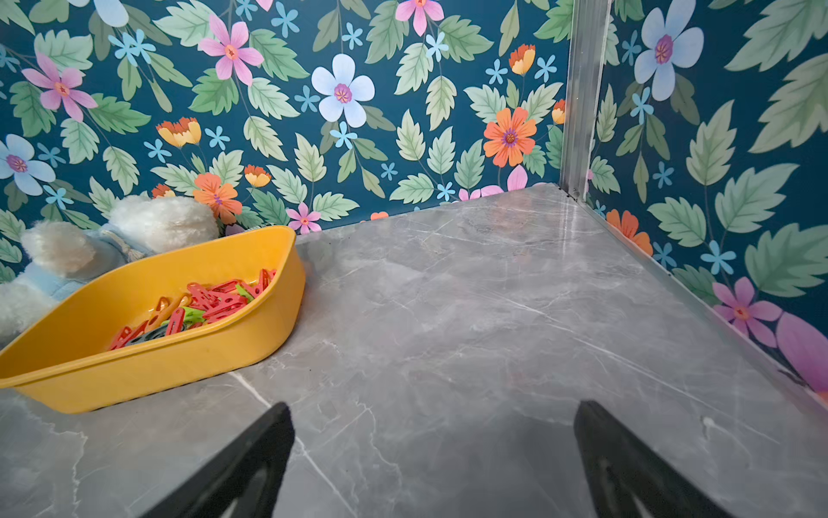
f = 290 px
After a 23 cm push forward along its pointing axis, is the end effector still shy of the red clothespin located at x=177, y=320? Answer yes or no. No.
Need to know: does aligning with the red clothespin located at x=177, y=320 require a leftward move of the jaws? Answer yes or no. Yes.
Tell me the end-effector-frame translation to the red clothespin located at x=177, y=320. Left: 27.6 cm, down: 11.6 cm, forward: 18.7 cm.
